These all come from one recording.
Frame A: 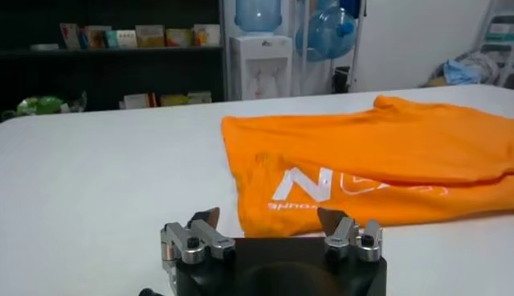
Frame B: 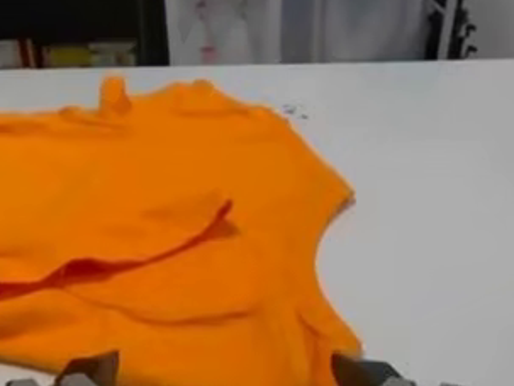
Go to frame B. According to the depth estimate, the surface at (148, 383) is 23 centimetres from the camera.
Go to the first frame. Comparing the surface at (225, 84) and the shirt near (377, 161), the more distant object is the surface at (225, 84).
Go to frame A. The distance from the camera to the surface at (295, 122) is 47 centimetres.
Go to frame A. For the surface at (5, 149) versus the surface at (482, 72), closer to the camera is the surface at (5, 149).
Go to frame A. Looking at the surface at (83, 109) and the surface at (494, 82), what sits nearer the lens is the surface at (83, 109).
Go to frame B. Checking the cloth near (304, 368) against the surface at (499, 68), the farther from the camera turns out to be the surface at (499, 68).
